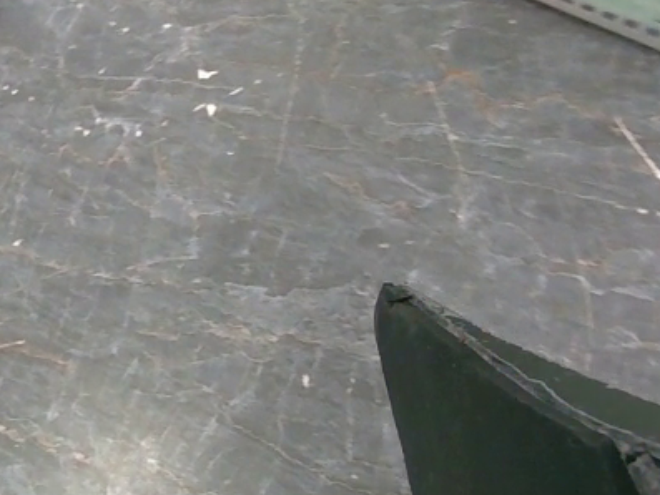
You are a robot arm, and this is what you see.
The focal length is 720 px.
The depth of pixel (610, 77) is 38.8 cm.
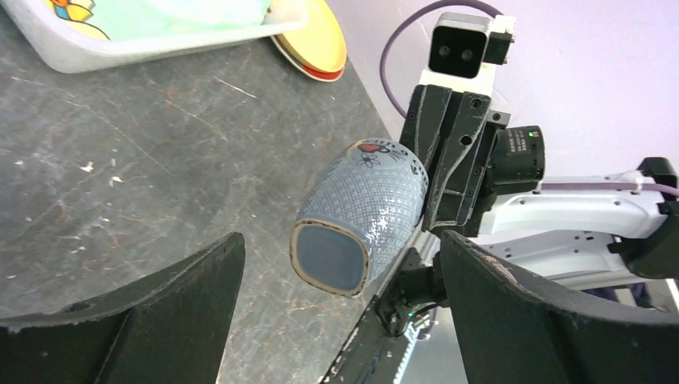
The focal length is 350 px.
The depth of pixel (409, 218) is 18.7 cm.
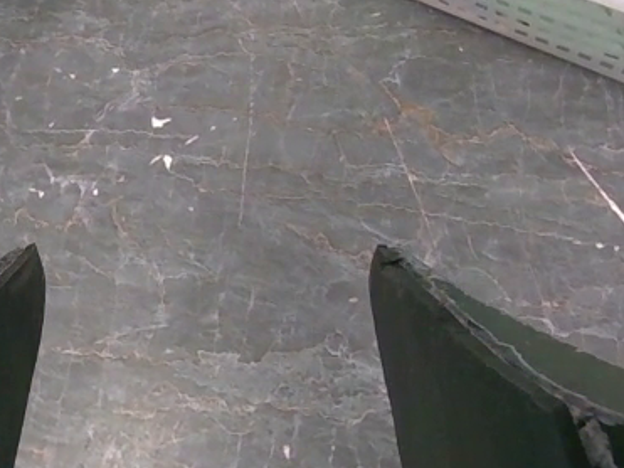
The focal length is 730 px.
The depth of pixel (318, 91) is 39.1 cm.
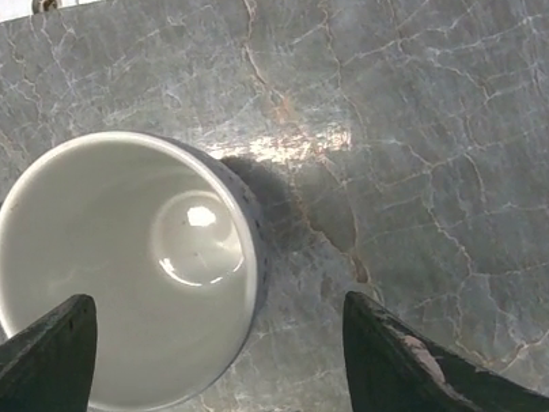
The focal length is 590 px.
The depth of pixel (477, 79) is 21.3 cm.
